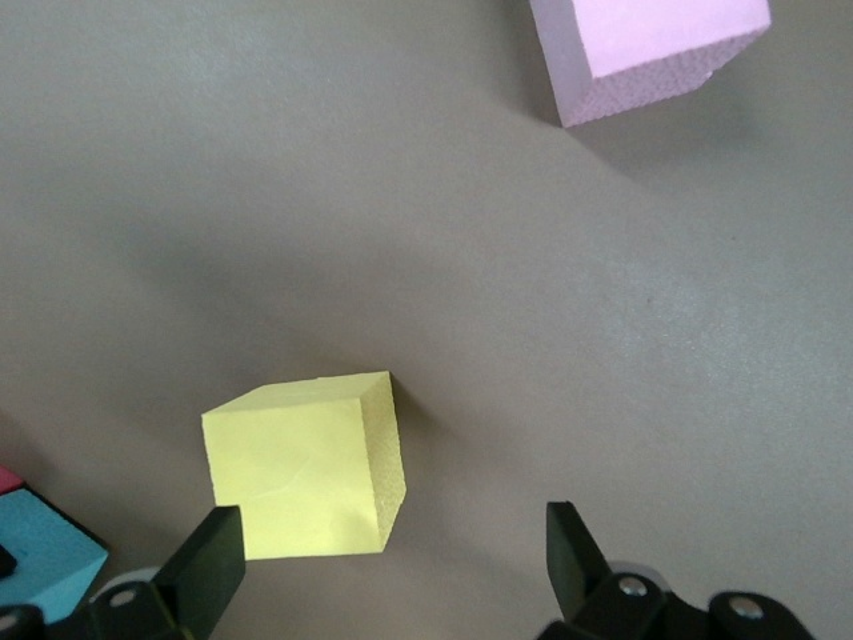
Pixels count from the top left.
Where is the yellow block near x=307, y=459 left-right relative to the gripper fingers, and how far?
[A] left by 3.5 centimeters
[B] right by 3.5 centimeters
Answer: A
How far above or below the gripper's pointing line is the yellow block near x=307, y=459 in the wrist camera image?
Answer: up by 0.4 centimeters
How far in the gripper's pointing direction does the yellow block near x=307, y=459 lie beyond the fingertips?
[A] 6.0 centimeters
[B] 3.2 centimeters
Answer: B
